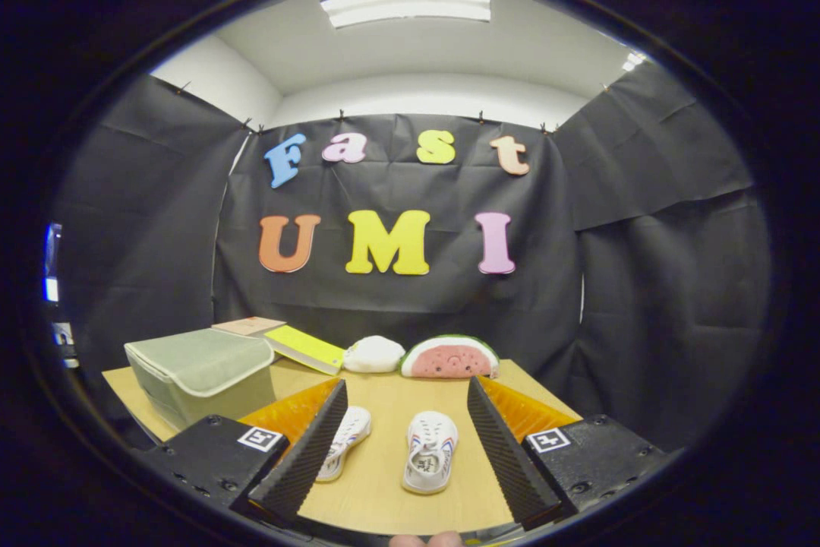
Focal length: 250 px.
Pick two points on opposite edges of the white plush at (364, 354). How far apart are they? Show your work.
Actual span: about 18.0 cm
Edges: (343, 354), (405, 354)
Apparent span = 405 - 343 = 62 px
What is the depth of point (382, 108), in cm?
106.7
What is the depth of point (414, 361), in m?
0.651
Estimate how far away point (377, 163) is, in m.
1.005
